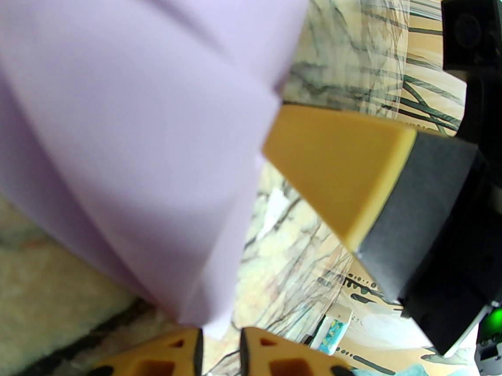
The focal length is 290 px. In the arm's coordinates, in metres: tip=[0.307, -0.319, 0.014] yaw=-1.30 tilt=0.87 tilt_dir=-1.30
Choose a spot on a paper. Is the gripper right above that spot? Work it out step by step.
Paper: at (125, 103)
Going straight down, the gripper lands at: (195, 320)
Gap right in the picture ≈ -0.017 m
Gap up in the picture ≈ 0.074 m
Picture right, in the arm's axes = (cos(yaw), sin(yaw)) = (cos(-1.30), sin(-1.30)) = (0.267, -0.964)
Picture up, in the arm's axes = (-sin(yaw), cos(yaw)) = (0.964, 0.267)
Move = gap right * picture right + gap up * picture up = -0.017 * (0.267, -0.964) + 0.074 * (0.964, 0.267) = (0.067, 0.036) m
Target = tip + move = (0.307, -0.319) + (0.067, 0.036) = (0.374, -0.283) m
Distance to move = sqrt(0.067^2 + 0.036^2) = 0.076 m
Lined up (within 0.02 m)? 0.076 >= 0.02, so no
